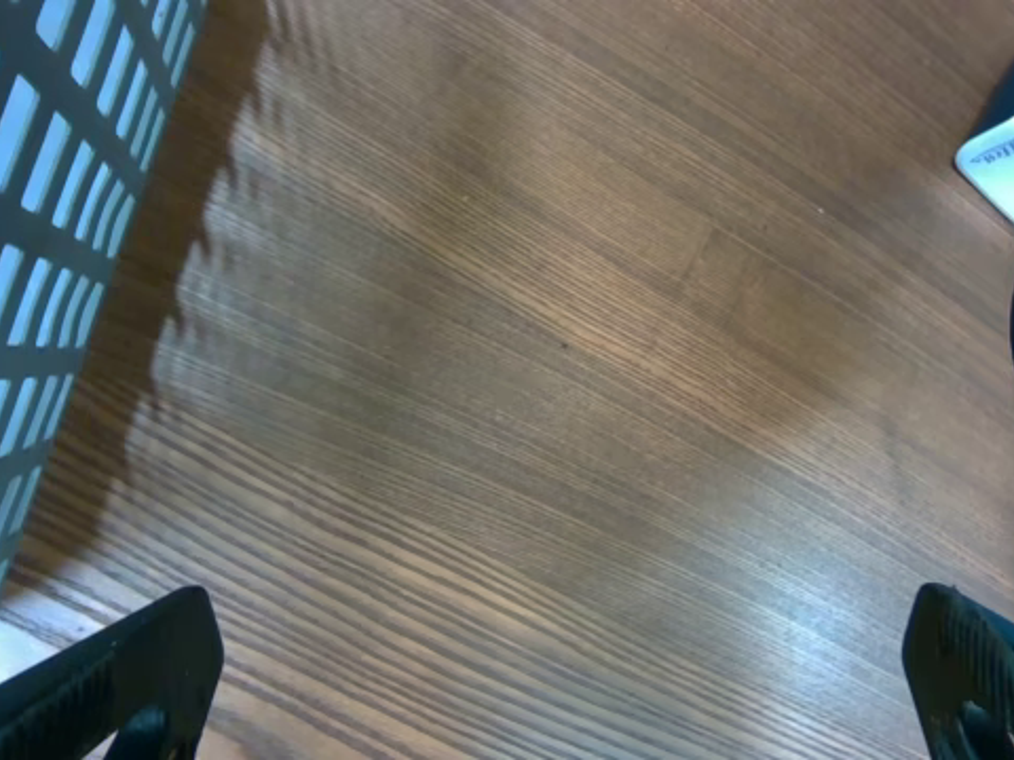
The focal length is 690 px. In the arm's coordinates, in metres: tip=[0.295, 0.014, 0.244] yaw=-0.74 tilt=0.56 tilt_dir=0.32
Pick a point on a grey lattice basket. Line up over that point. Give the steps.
Grey lattice basket: at (30, 81)
Going straight down, the gripper lands at: (411, 460)
Offset right in the picture ≈ -0.101 m
Offset up in the picture ≈ 0.105 m
Picture right, in the arm's axes = (cos(yaw), sin(yaw)) = (cos(-0.74), sin(-0.74)) = (0.738, -0.674)
Picture up, in the arm's axes = (-sin(yaw), cos(yaw)) = (0.674, 0.738)
Move = offset right × picture right + offset up × picture up = -0.101 × (0.738, -0.674) + 0.105 × (0.674, 0.738) = (-0.004, 0.146) m
Goal = tip + move = (0.295, 0.014) + (-0.004, 0.146) = (0.291, 0.160) m
Length of the move = √((-0.004)² + 0.146²) = 0.146 m
Already lined up (within 0.02 m)? 0.146 ≥ 0.02, so no
